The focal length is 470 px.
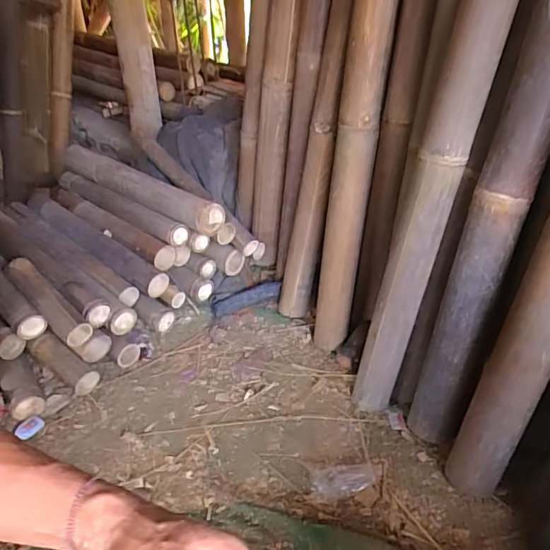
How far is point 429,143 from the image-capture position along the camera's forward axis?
725 millimetres

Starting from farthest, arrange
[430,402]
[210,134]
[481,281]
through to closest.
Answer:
[210,134], [430,402], [481,281]

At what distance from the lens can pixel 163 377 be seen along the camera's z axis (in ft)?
3.334

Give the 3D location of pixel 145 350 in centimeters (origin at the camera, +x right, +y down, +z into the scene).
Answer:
(-29.2, 17.1, 107.5)

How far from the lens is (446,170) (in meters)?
0.721

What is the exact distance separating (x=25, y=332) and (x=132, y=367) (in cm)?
22.4

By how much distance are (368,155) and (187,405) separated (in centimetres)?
60.8

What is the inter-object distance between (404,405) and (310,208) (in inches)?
18.95

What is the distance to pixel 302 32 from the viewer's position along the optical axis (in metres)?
1.019

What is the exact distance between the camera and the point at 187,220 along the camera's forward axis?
112.0 centimetres

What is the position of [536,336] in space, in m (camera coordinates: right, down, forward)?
(0.355, 0.083, 0.643)

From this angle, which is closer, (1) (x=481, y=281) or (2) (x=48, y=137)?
(1) (x=481, y=281)

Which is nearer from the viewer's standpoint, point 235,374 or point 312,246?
point 235,374

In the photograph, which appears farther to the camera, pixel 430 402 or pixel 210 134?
pixel 210 134

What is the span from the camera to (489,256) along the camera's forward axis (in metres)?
0.718

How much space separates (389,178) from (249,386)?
0.511 metres

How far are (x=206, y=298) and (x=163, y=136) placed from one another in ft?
1.723

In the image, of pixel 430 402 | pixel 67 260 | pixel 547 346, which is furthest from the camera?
pixel 67 260

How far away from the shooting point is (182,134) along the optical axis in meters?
1.361

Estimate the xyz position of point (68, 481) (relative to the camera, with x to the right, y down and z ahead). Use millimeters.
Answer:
(-143, 143, 329)

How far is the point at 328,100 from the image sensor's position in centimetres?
98.3

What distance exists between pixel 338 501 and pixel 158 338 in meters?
0.551

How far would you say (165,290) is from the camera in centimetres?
112.8
